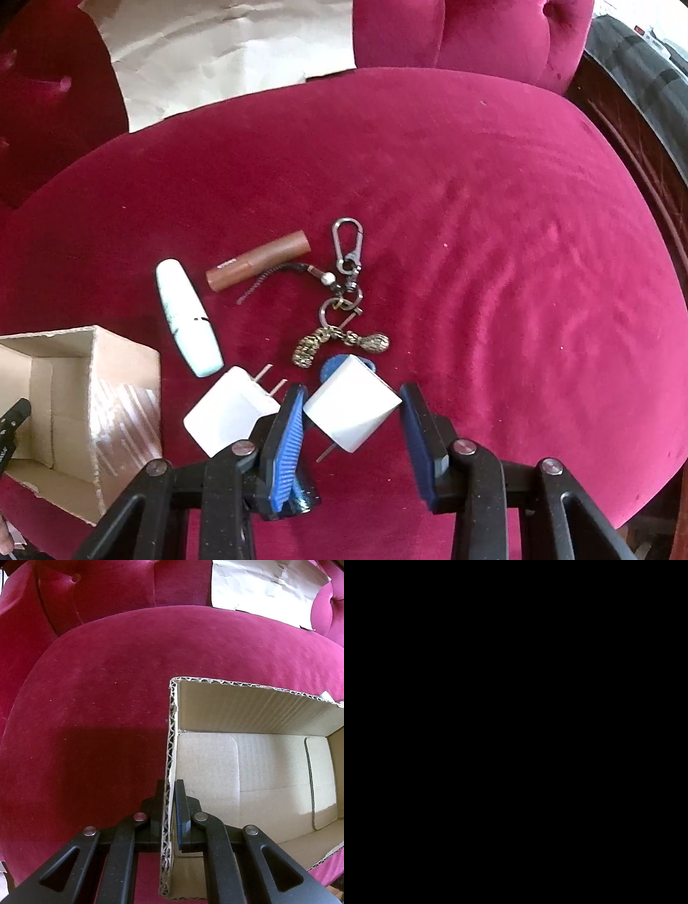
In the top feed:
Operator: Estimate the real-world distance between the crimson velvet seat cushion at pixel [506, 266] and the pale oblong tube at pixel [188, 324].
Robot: Close to 22.9 cm.
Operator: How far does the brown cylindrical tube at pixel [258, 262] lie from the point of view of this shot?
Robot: 19.5 cm, roughly.
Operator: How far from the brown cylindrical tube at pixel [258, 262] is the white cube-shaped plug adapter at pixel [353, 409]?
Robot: Around 12.9 cm, point to point.
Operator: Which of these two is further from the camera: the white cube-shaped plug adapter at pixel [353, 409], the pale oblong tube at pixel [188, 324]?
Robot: The pale oblong tube is further.
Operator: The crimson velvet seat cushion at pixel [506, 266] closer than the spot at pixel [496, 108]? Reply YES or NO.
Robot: YES.
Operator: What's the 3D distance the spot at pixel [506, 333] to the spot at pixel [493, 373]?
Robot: 3.0 cm
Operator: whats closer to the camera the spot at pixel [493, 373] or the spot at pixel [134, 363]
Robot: I'd say the spot at pixel [134, 363].
